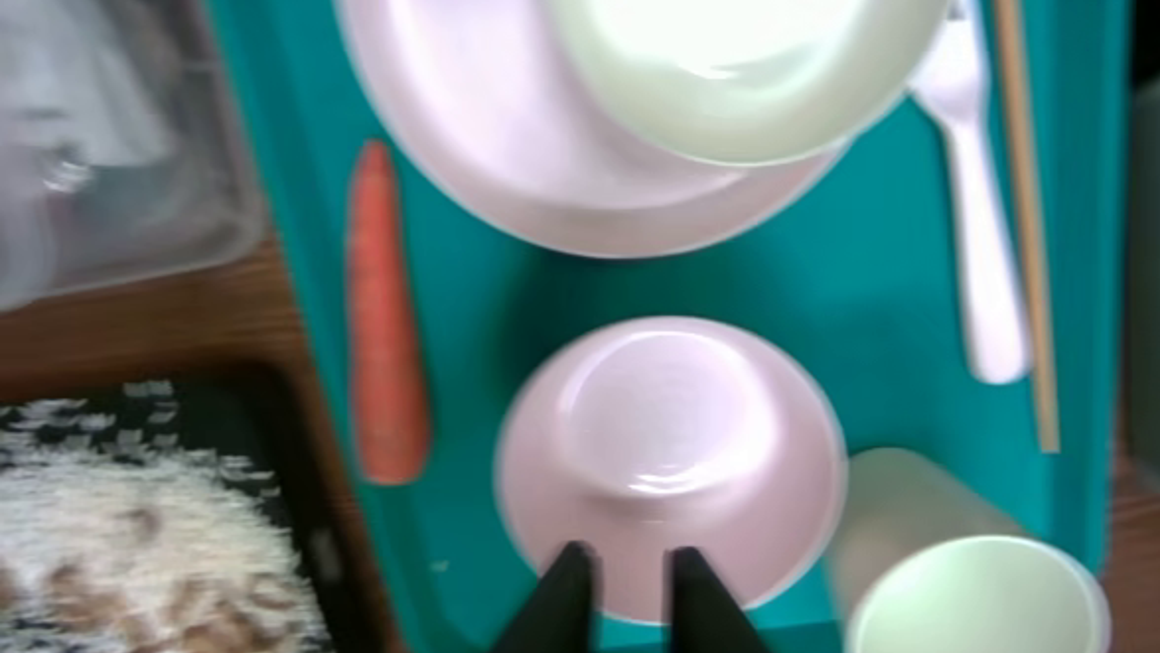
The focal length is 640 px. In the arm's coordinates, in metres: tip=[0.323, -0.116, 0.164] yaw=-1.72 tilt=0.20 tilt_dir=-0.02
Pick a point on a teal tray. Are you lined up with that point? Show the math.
Teal tray: pixel (835, 281)
Where the gripper would land: (641, 335)
Gap right in the image: about 0.075 m
Gap up in the image: about 0.018 m
Image right, in the arm's axes = (cos(yaw), sin(yaw)) = (cos(-1.72), sin(-1.72)) = (-0.149, -0.989)
Image up, in the arm's axes = (-sin(yaw), cos(yaw)) = (0.989, -0.149)
Move = gap right * image right + gap up * image up = 0.075 * (-0.149, -0.989) + 0.018 * (0.989, -0.149) = (0.007, -0.077) m
New position = tip + move = (0.323, -0.116) + (0.007, -0.077) = (0.330, -0.193) m
Distance to move = sqrt(0.007^2 + (-0.077)^2) = 0.077 m
Lined up (within 0.02 m)? 0.077 >= 0.02, so no
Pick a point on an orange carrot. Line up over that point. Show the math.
Orange carrot: pixel (387, 373)
Where the gripper would land: (641, 335)
Gap right in the image: about -0.094 m
Gap up in the image: about -0.017 m
Image right, in the arm's axes = (cos(yaw), sin(yaw)) = (cos(-1.72), sin(-1.72)) = (-0.149, -0.989)
Image up, in the arm's axes = (-sin(yaw), cos(yaw)) = (0.989, -0.149)
Move = gap right * image right + gap up * image up = -0.094 * (-0.149, -0.989) + (-0.017) * (0.989, -0.149) = (-0.003, 0.095) m
New position = tip + move = (0.323, -0.116) + (-0.003, 0.095) = (0.320, -0.021) m
Distance to move = sqrt((-0.003)^2 + 0.095^2) = 0.095 m
Lined up before moving (within 0.02 m)? 0.095 >= 0.02, so no
